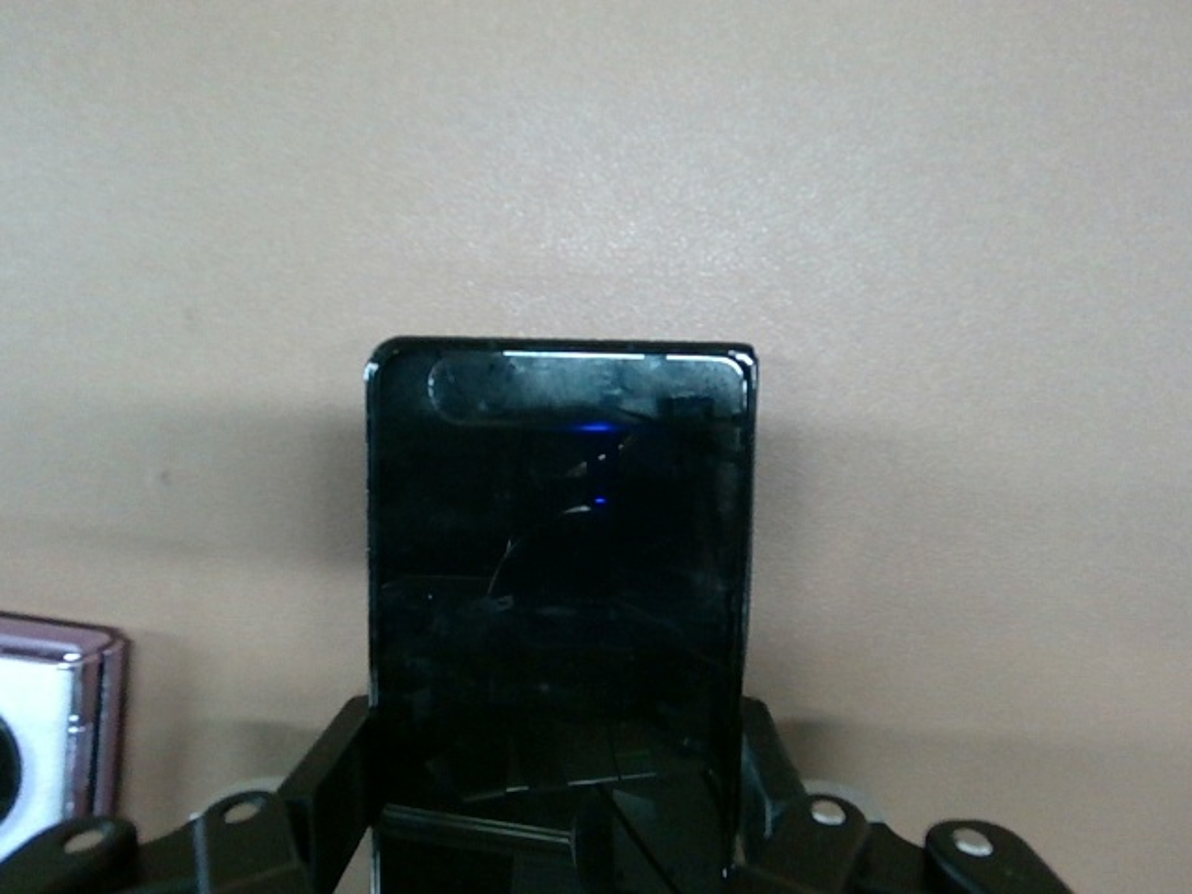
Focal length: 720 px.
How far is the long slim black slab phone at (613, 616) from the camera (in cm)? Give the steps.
True size ≈ 6.9 cm
Opposite edges: (371, 616), (745, 616)
Apparent size = 745 - 371 = 374 px
Depth = focal length * true size / apparent size = 720 * 6.9 / 374 = 13.3 cm
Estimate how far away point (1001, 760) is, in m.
0.148
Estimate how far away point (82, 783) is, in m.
0.138
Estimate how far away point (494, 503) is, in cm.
12.9
